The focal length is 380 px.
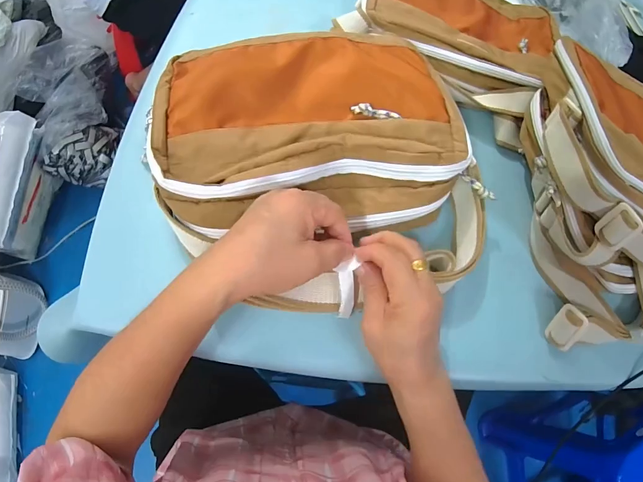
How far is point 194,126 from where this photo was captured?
299 mm

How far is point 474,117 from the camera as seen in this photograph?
1.350 feet

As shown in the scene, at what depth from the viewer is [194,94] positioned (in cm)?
30.6

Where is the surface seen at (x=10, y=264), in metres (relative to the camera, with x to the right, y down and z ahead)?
(-1.101, 0.051, 1.014)

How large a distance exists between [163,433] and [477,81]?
0.658 m

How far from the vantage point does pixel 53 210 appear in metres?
1.071

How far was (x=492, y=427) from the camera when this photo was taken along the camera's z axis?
38.91 inches

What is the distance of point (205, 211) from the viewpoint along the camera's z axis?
292 mm

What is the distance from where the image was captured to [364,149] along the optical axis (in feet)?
1.034

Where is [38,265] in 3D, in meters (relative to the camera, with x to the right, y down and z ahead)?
(-0.956, 0.060, 1.027)

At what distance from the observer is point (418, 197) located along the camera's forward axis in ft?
1.073

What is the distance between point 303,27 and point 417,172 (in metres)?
0.264

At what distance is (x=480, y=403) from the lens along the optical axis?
108.9 centimetres

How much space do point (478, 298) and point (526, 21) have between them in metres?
0.422

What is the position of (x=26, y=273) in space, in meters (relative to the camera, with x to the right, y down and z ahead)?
(-1.026, 0.089, 1.030)

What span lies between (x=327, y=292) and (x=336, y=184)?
0.093m
